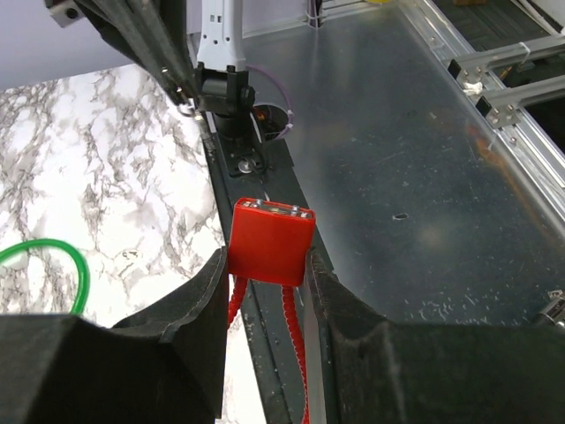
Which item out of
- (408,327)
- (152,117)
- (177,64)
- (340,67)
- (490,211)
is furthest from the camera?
(340,67)

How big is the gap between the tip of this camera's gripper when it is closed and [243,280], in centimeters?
1.5

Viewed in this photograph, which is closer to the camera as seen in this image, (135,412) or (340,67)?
(135,412)

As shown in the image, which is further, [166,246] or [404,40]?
[404,40]

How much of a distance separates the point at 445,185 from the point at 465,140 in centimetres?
11.6

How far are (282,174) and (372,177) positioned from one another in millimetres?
154

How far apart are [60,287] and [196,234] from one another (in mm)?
214

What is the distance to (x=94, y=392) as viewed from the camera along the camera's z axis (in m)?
0.039

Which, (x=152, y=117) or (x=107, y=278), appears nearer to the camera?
(x=107, y=278)

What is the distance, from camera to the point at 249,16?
76.9 cm

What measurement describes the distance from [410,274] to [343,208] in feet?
0.473

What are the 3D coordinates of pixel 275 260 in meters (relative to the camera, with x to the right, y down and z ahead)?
(-0.004, 0.018, 0.140)

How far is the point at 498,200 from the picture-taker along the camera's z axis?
1.877 ft

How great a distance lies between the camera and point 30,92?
0.710m

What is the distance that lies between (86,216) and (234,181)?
25.1 cm

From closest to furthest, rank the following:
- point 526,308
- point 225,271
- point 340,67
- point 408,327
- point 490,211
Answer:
point 408,327, point 225,271, point 526,308, point 490,211, point 340,67

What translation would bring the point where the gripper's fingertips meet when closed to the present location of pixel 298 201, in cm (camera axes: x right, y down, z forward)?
(2.9, -4.3, 42.6)

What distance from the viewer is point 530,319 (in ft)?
1.580

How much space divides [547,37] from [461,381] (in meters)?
0.974

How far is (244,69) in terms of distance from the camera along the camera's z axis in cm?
51.5

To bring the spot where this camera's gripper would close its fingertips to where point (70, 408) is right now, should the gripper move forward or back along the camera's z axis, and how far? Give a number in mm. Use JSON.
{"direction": "back", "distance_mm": 115}

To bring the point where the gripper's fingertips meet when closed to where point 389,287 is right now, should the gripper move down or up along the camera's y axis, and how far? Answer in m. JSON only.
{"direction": "down", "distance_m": 0.086}

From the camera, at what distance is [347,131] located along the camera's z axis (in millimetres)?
646

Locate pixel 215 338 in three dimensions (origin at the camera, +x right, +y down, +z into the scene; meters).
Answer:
(-0.017, 0.030, 0.085)

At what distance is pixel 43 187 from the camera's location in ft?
1.966

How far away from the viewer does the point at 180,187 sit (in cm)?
59.5

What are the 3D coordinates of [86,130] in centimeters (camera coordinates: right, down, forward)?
(-38.1, -16.5, 66.0)
